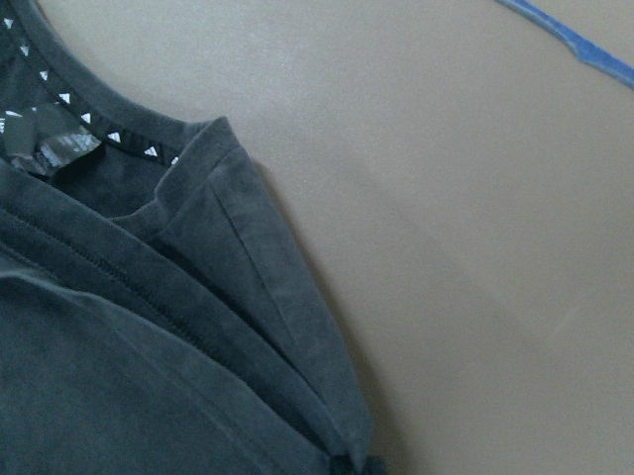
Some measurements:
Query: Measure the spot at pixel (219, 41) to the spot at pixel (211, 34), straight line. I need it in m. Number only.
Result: 0.006
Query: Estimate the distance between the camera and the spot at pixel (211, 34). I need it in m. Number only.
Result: 0.226
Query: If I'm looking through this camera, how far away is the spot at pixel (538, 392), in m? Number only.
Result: 0.181
